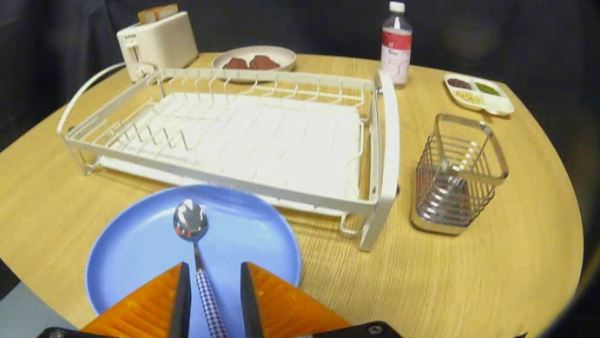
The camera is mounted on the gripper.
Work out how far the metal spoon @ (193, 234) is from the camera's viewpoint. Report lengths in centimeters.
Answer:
Around 24.6 cm
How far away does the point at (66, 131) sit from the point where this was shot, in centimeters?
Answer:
Around 42.8 cm
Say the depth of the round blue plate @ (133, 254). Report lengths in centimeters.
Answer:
Around 22.9 cm
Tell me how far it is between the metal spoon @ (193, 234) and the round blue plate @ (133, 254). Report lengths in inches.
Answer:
Around 2.6 in
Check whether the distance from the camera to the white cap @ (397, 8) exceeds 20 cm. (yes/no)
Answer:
Yes
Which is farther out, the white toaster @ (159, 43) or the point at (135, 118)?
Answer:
The white toaster @ (159, 43)
